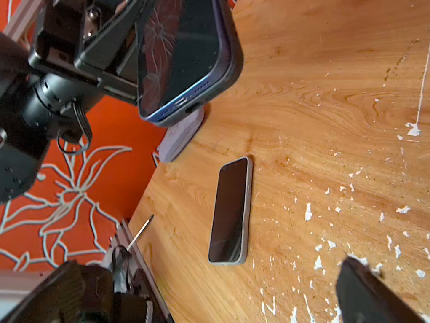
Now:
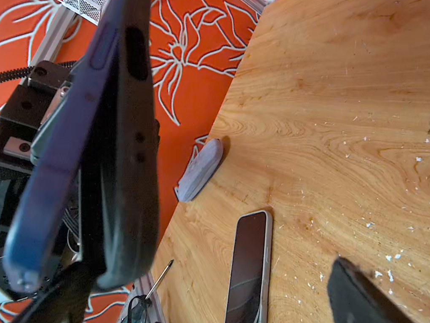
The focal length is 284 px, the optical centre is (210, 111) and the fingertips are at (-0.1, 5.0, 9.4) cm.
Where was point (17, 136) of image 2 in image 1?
[56, 47]
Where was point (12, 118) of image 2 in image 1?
[52, 31]
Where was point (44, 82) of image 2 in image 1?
[68, 4]
